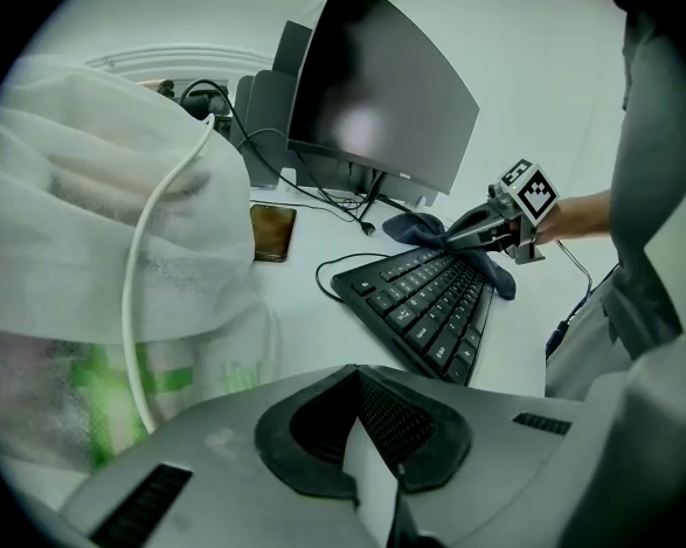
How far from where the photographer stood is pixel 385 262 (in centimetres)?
18.2

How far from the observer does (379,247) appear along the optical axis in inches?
10.80

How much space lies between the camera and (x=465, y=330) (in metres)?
0.134

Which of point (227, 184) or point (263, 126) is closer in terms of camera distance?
point (227, 184)

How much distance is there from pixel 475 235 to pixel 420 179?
29.8 cm

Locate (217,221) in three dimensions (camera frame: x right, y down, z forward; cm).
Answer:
(-5.4, -2.3, 6.7)

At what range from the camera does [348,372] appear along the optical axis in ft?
0.310

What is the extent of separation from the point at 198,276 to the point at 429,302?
161 mm

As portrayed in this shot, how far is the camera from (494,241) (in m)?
0.237

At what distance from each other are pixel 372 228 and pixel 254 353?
26.2 cm

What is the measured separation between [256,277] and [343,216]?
23.8cm

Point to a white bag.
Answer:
[92,215]

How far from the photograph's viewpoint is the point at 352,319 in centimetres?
14.6

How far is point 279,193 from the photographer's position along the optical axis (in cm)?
38.3

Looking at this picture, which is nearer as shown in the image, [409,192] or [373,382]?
[373,382]

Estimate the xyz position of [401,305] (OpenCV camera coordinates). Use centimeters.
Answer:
(4.7, 2.5, 13.6)

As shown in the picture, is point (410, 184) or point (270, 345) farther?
point (410, 184)

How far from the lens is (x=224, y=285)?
7.1 cm
